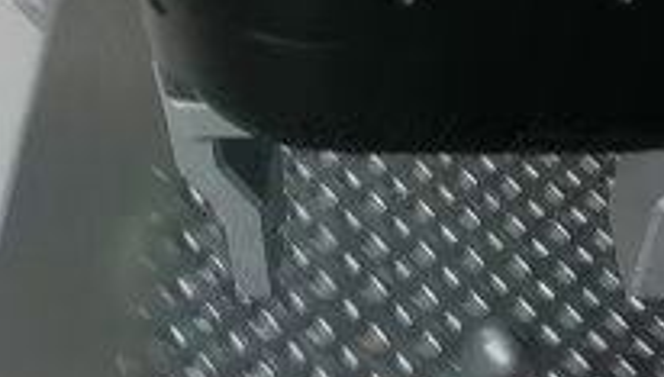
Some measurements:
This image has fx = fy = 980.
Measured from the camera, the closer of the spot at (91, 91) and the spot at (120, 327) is the spot at (120, 327).
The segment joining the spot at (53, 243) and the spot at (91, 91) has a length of 0.069m.
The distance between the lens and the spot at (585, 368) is 0.368m.
